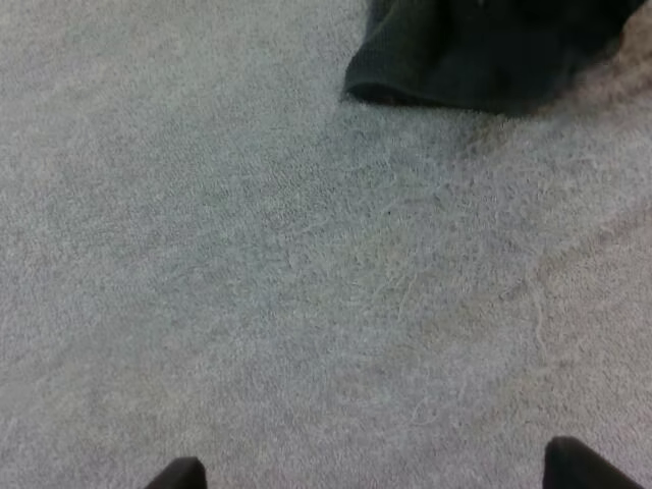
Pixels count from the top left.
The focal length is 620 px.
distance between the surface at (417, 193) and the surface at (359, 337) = 94 millimeters
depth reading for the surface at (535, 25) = 389 millimeters
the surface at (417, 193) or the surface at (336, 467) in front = the surface at (336, 467)
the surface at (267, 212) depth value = 357 millimeters
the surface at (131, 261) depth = 344 millimeters
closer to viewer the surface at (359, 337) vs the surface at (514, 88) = the surface at (359, 337)
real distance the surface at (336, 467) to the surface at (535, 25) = 288 millimeters
